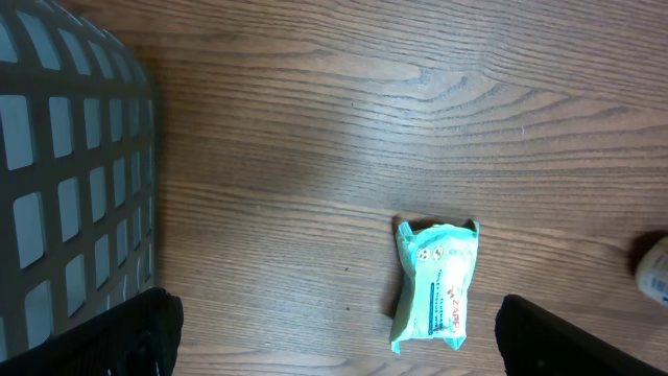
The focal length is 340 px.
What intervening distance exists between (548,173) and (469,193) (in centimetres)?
7.3

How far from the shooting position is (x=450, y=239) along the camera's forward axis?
28.7cm

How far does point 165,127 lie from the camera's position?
27.5cm

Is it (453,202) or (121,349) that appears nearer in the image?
(121,349)

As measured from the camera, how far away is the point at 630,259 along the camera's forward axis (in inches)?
12.82

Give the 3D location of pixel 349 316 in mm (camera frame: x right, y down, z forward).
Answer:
(13, 124, 328)

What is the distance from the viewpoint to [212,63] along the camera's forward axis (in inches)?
10.38

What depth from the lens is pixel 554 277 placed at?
327mm

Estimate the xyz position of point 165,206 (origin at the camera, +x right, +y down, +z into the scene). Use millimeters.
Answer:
(-147, 15, 292)

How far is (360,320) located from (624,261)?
263mm

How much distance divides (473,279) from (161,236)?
0.290 metres

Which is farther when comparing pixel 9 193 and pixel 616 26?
pixel 616 26

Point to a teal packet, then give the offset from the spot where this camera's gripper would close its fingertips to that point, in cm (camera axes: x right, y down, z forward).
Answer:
[437,282], offset (9.0, 4.8, 19.9)

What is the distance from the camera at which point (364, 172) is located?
29.2 cm

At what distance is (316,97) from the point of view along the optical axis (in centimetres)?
27.4

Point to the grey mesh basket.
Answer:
(63,157)

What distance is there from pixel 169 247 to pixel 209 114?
0.125 metres

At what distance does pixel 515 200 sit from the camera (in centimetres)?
30.4

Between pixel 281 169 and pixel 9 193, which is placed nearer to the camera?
pixel 9 193
